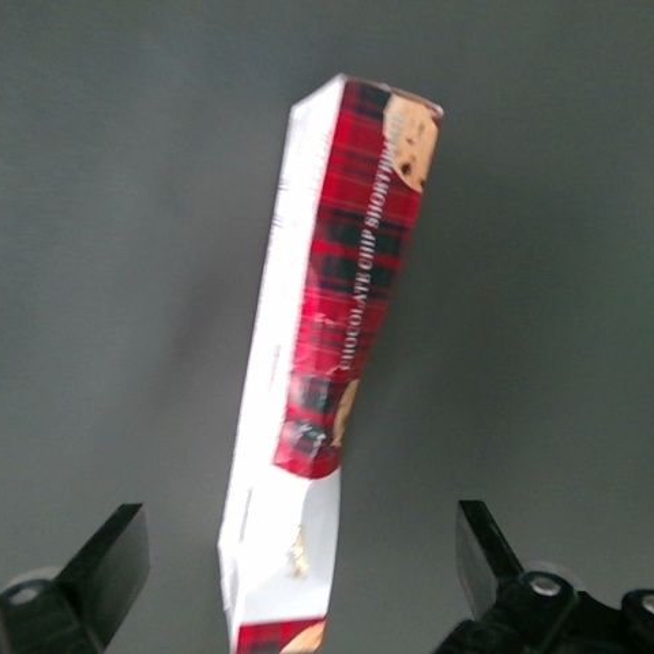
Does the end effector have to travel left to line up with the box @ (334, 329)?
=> nope
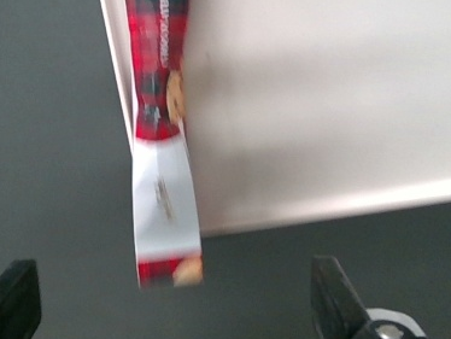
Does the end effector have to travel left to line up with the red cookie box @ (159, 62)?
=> yep
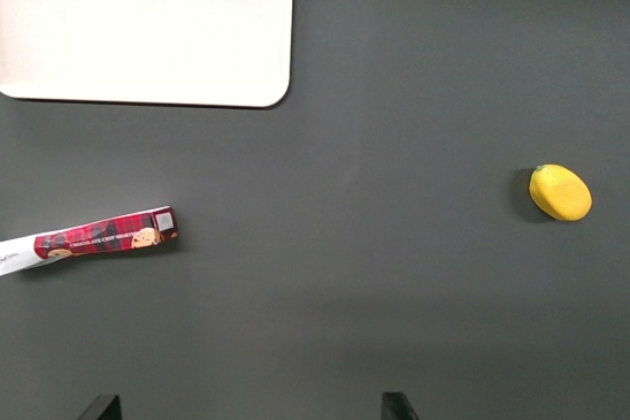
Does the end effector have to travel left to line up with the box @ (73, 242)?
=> yep
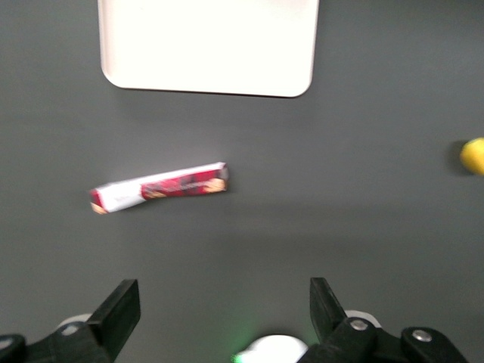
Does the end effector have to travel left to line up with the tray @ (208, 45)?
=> yep
